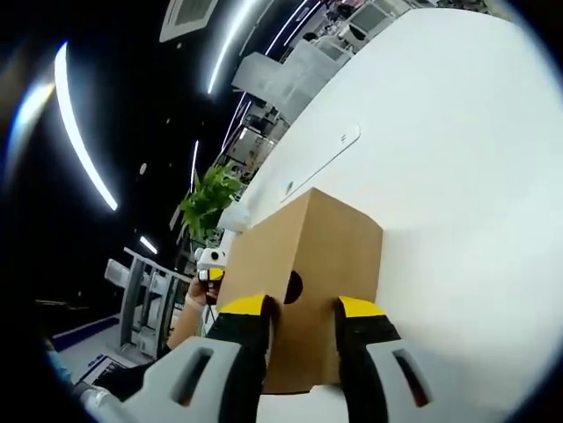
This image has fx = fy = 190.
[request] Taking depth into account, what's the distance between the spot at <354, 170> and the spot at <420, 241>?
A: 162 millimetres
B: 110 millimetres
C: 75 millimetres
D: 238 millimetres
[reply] A
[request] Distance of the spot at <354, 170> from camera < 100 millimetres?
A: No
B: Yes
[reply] A
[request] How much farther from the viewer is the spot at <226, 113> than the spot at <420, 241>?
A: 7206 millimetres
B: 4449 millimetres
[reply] B
